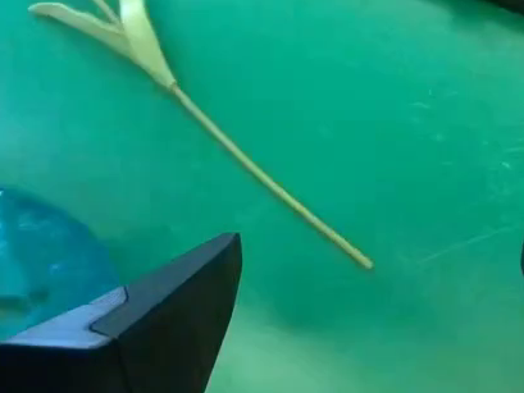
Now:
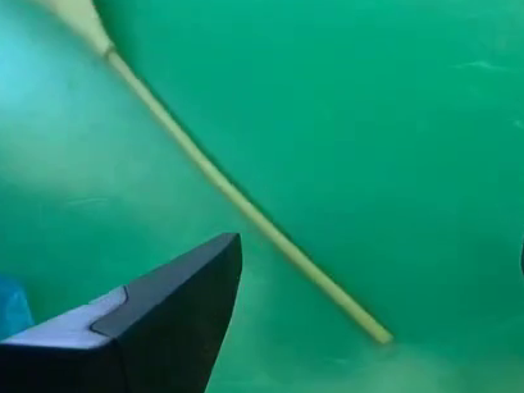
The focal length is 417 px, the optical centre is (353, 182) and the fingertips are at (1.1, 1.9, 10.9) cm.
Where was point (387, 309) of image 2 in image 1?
[369, 246]
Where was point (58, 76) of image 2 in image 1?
[129, 98]
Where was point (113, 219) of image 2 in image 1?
[177, 197]
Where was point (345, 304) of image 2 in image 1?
[340, 243]
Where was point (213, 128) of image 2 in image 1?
[249, 136]
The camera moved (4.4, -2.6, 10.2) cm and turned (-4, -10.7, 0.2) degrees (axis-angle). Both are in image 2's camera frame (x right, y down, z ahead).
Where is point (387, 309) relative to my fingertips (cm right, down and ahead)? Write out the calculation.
In image 1: (369, 246)
Lens distortion: small
Without the rotation = (369, 246) rotated by (4, 10.7, -0.2) degrees = (448, 217)
Shift in y = 217 - 309 = -92 px
Pixels from centre = 217 - 182 = 35 px
Depth = (focal length * move down - pixels from centre * move ahead) / shift = (417 * (-2.6) - 35 * 10.2) / (-92) = (-1084.2 - 357) / (-92) = -1441.2 / (-92) = 15.7 cm
Right of the camera = (x - centre x) * depth / focal length = (387 - 353) * 15.7 / 417 = 1.3 cm
Down from the camera = (y - centre y) * depth / focal length = (309 - 182) * 15.7 / 417 = 4.8 cm
From the fingertips = (right, down, depth) - fingertips = (1.3, 4.8, 15.7) - (1.1, 1.9, 10.9) = (0.2, 2.9, 4.8) cm
Would the fingertips close on that exact spot? no
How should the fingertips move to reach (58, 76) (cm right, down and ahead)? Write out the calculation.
In image 1: (129, 98)
Lens distortion: small
Without the rotation = (129, 98) rotated by (4, 10.7, -0.2) degrees = (218, 76)
Shift in x = 218 - 58 = 160 px
Pixels from centre = 218 - 353 = -135 px
Depth = (focal length * move right - pixels from centre * move ahead) / shift = (417 * 4.4 - (-135) * 10.2) / 160 = (1834.8 - (-1377)) / 160 = 3211.8 / 160 = 20.1 cm
Right of the camera ≈ -14.4 cm
Down from the camera ≈ -5.2 cm
From the fingertips = (right, down, depth) - fingertips = (-14.4, -5.2, 20.1) - (1.1, 1.9, 10.9) = (-15.5, -7.1, 9.2) cm
Would the fingertips close on that exact spot? no
